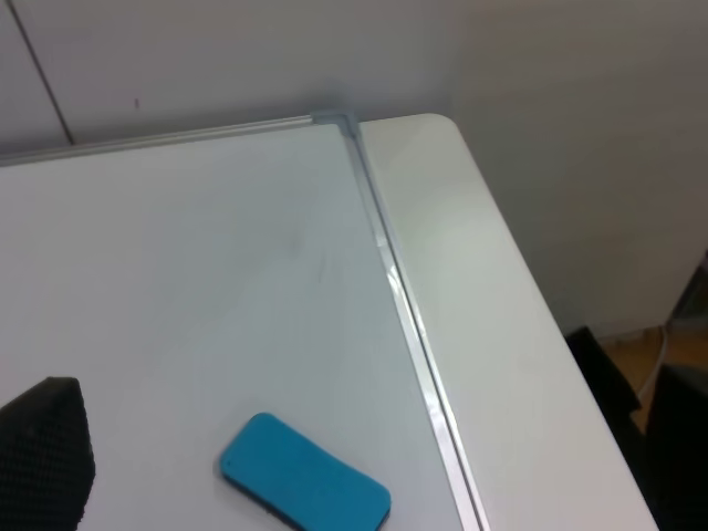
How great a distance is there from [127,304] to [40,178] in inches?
8.05

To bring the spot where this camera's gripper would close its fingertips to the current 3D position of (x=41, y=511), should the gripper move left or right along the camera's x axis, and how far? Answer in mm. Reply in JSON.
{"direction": "left", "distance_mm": 51}

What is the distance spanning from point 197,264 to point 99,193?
0.147 meters

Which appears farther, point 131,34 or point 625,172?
point 625,172

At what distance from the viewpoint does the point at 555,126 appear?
845 mm

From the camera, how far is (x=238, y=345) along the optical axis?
20.80 inches

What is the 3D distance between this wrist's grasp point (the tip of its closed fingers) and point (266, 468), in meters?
0.348

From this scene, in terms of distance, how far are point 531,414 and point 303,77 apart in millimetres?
417

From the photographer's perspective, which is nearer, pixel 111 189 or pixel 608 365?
pixel 111 189

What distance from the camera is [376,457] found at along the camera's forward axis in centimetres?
46.3

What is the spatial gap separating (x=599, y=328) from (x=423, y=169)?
0.774m

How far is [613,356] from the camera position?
4.502 ft

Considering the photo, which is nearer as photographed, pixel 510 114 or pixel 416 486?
pixel 416 486

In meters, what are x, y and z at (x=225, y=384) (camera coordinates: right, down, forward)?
(-0.096, 0.087, 0.505)

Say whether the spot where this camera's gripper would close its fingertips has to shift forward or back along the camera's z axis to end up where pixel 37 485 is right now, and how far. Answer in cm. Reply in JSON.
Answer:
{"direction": "back", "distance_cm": 2.0}

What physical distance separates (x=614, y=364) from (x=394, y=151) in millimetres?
882

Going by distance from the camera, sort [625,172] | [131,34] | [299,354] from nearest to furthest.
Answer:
[299,354] < [131,34] < [625,172]

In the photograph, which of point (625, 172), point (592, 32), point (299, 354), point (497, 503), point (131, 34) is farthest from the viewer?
point (625, 172)

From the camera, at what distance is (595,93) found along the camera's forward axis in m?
0.811

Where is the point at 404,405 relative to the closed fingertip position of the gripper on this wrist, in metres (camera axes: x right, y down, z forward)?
(0.034, 0.069, 0.370)

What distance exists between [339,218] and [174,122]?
22.9 cm

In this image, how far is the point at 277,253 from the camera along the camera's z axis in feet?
1.947

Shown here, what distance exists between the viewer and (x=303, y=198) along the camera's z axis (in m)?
0.641

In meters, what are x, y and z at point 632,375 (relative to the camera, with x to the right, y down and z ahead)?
(0.563, 0.212, 1.348)

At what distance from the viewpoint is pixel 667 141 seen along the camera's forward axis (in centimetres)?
90.8

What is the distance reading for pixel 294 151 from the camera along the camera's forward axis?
0.691 meters

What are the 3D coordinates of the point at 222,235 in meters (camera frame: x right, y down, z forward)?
(-0.118, -0.032, 0.611)
